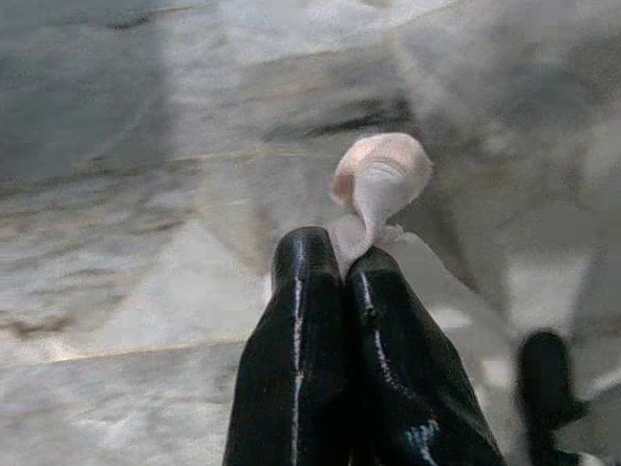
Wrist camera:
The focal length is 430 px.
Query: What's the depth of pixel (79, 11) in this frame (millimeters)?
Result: Close to 837mm.
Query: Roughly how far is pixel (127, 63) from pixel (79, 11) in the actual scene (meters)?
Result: 0.161m
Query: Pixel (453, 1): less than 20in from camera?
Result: No
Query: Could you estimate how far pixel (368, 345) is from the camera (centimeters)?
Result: Looks like 6.2cm.
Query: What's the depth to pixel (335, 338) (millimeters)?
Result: I'd estimate 65mm.
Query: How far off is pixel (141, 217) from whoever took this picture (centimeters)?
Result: Pixel (141, 217) sits about 73.8cm away.
